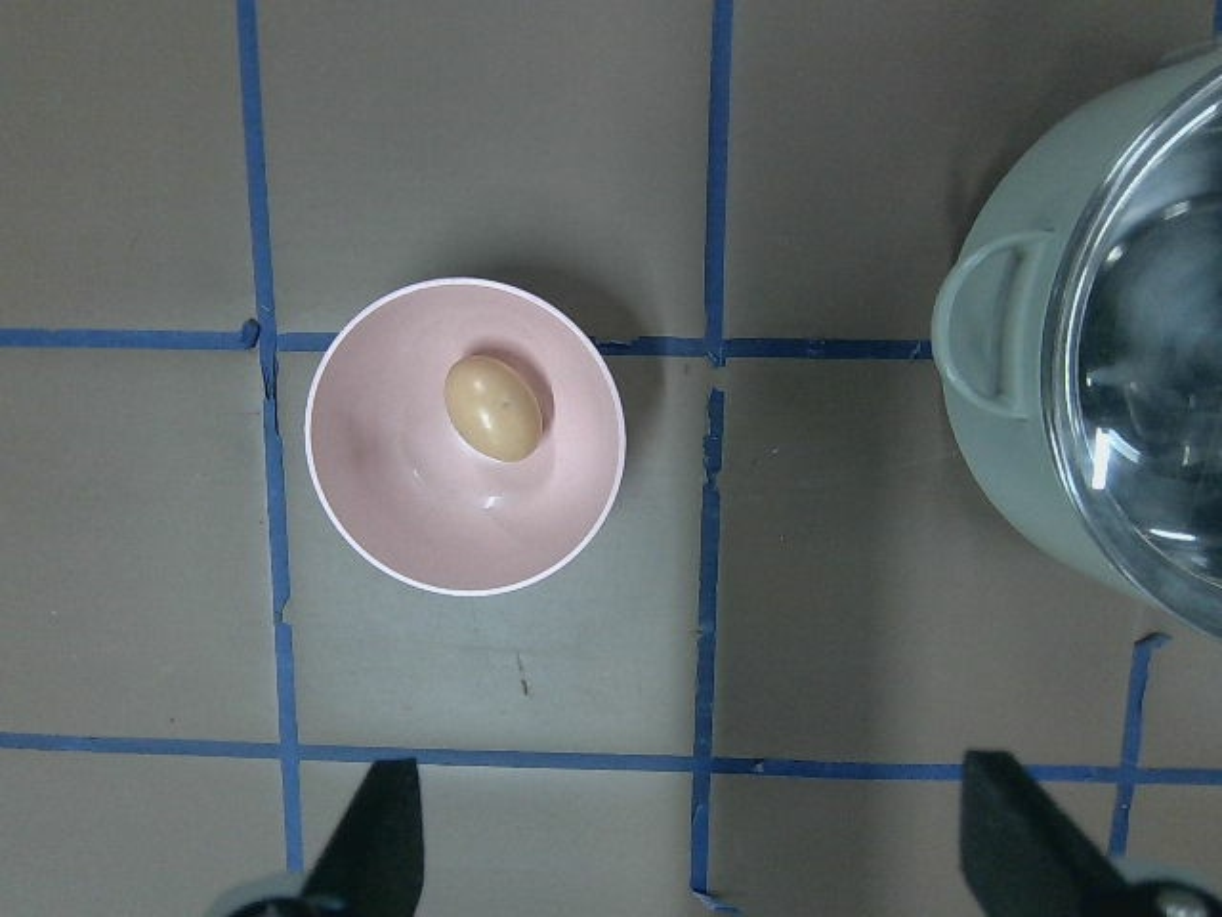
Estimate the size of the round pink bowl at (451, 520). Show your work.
Actual size ≈ 15.0 cm
Edge pixels: (306, 437), (625, 437)
Apparent size = 625 − 306 = 319 px
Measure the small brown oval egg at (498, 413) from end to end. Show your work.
Actual size ≈ 5.8 cm
Edge pixels: (452, 367), (534, 449)
Apparent size = √((534 − 452)² + (449 − 367)²) = 116 px
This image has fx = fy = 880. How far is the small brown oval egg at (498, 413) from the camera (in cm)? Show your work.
Distance from the camera = focal length × actual size ÷ apparent size = 880 × 5.8 ÷ 116 = 44.0 cm
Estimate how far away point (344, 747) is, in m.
0.515
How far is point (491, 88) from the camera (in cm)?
44.8
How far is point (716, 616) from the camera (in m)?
0.491
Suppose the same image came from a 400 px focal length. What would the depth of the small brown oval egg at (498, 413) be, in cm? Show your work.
Distance from the camera = focal length × actual size ÷ apparent size = 400 × 5.8 ÷ 116 = 20.0 cm
